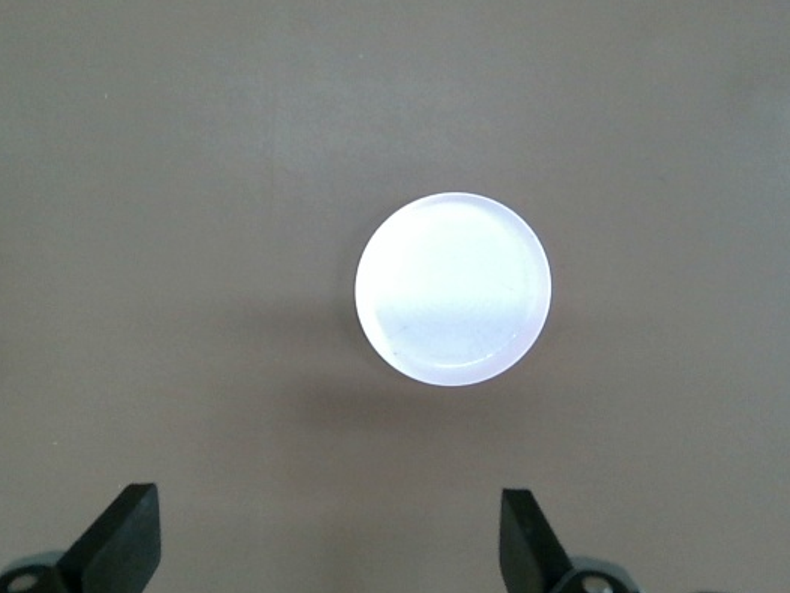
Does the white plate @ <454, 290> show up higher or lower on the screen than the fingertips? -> In the 2D image, the white plate @ <454, 290> appears higher than the fingertips.
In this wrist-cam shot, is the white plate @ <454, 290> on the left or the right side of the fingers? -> My answer: right.
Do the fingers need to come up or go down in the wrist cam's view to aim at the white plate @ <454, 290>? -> Head up to aim at the white plate @ <454, 290>.
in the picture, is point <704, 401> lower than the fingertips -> No.
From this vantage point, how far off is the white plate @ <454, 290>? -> 56.1 cm from the camera.
